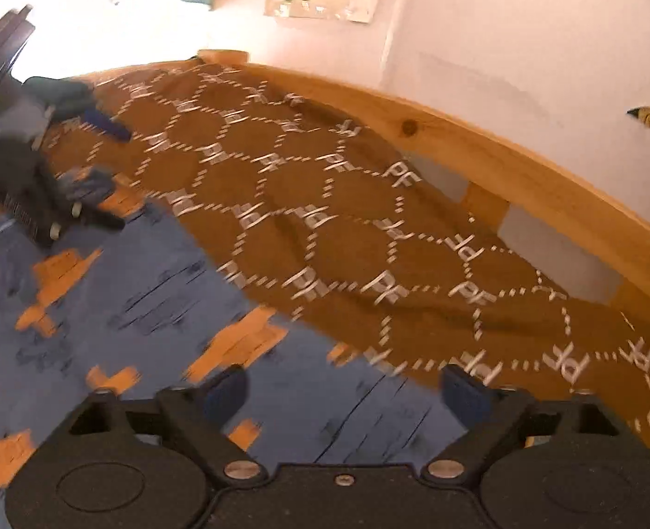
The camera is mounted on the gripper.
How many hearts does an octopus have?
An octopus has three hearts.
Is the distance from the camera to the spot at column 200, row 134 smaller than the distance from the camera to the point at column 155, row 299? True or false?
False
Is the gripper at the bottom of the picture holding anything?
No, nothing can be seen held between its two fingers.
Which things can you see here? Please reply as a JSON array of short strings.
["brown fabric with white lettering and dashed lines", "blue fabric with orange patches", "wooden rail", "pale wall", "black gripper", "dark mechanical part at the left"]
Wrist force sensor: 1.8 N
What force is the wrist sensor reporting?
1.8 N
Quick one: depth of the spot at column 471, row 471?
5.0 cm
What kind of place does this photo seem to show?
It looks like a bed with a wooden frame, covered in patterned fabric and set against a pale wall.
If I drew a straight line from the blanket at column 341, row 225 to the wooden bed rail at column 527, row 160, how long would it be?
19.0 cm
